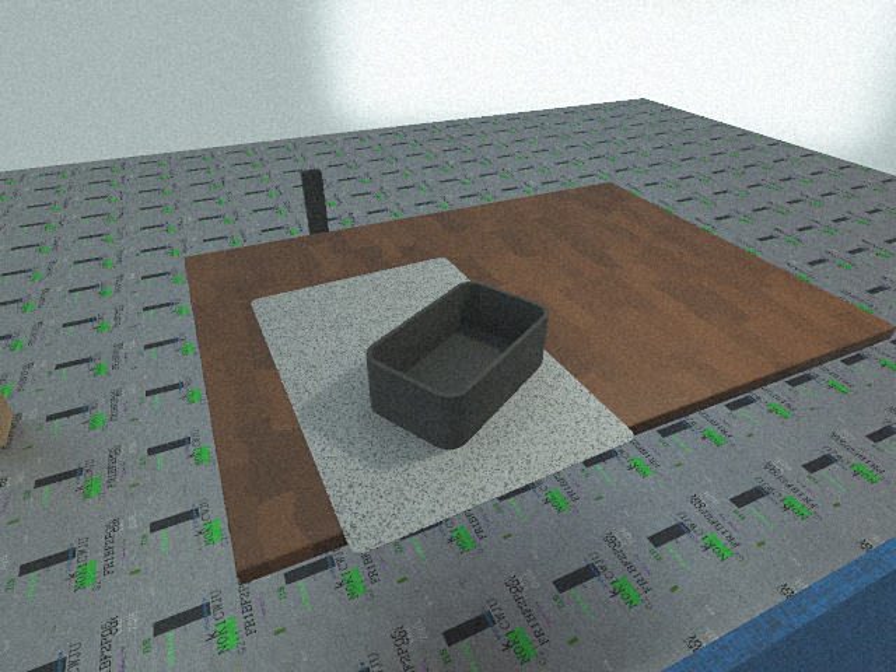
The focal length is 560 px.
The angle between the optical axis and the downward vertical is 55°.
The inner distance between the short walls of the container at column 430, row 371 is 26.2 cm.
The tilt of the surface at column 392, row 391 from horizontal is 90°.
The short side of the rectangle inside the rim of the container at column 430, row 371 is 15.6 cm.
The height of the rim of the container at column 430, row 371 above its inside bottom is 9.0 cm.
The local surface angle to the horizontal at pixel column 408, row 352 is 90°.
